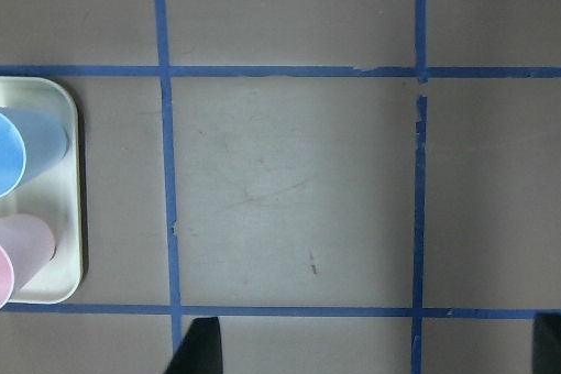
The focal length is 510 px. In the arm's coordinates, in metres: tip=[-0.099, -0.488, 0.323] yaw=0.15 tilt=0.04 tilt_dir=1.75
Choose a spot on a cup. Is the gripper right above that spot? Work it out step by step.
Cup: pixel (21, 141)
Going straight down, the gripper lands at: (350, 177)
Error right in the image ≈ -0.260 m
Error up in the image ≈ 0.046 m
Image right, in the arm's axes = (cos(yaw), sin(yaw)) = (cos(0.15), sin(0.15)) = (0.989, 0.149)
Image up, in the arm's axes = (-sin(yaw), cos(yaw)) = (-0.149, 0.989)
Move = error right × image right + error up × image up = -0.260 × (0.989, 0.149) + 0.046 × (-0.149, 0.989) = (-0.264, 0.007) m
Target = tip + move = (-0.099, -0.488) + (-0.264, 0.007) = (-0.363, -0.481) m
Distance to move = √((-0.264)² + 0.007²) = 0.264 m
Lined up (within 0.02 m)? 0.264 ≥ 0.02, so no
